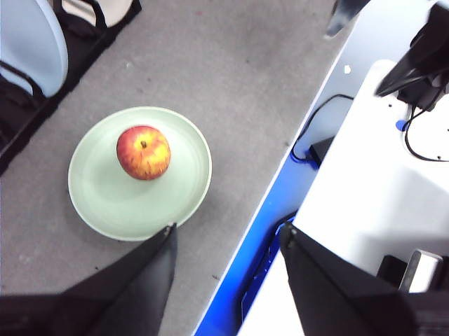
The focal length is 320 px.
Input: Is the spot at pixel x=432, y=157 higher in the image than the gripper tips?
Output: yes
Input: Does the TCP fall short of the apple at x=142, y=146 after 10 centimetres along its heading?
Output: yes
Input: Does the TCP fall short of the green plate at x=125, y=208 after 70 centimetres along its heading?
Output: no
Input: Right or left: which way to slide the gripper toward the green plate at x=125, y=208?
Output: left
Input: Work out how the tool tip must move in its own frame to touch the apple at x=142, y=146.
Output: left by 4.5 inches, down by 1.9 inches and forward by 11.5 inches
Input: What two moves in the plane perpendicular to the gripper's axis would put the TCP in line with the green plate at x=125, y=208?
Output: left by 5.9 inches and down by 5.6 inches
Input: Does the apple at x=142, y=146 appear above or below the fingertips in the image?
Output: above
